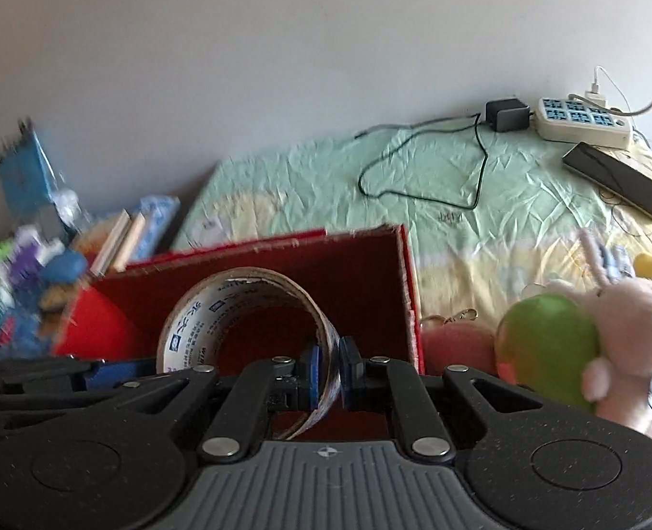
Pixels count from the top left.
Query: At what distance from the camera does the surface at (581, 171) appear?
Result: 14.8 inches
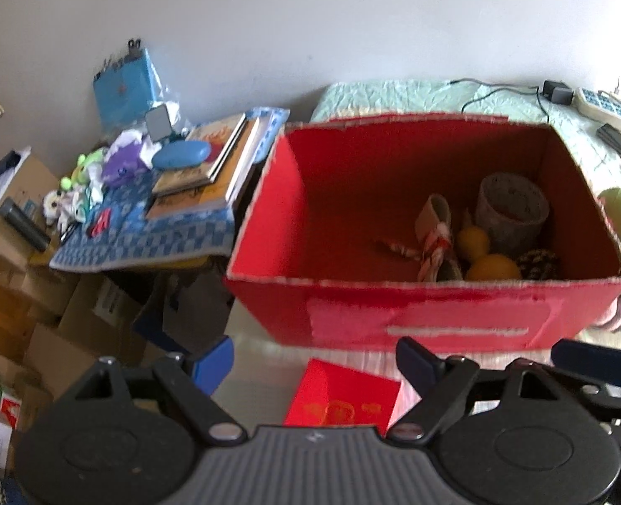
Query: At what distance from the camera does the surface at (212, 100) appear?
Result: 28.7 inches
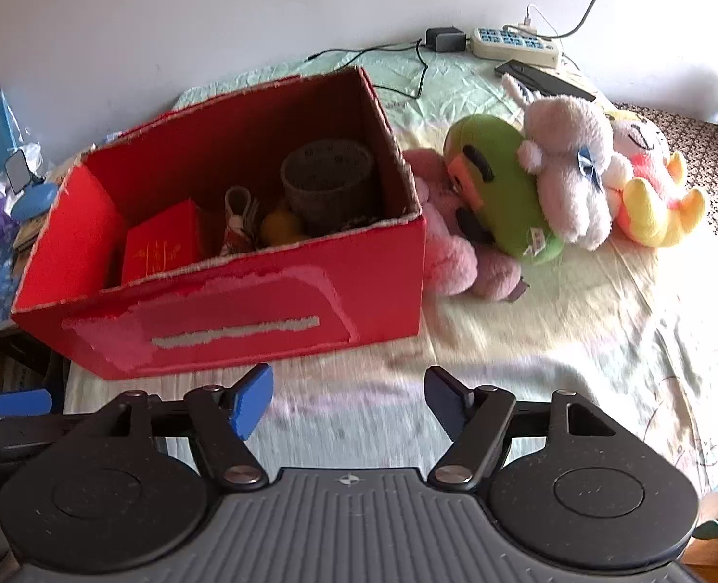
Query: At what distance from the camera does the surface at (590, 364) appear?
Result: 9.3 inches
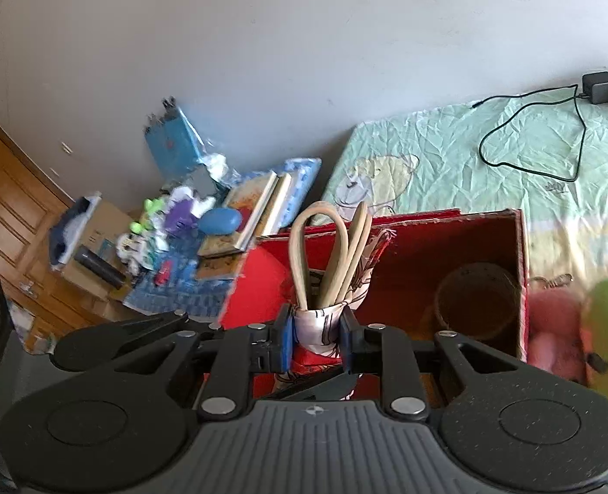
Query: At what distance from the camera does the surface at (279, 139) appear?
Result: 31.4 inches
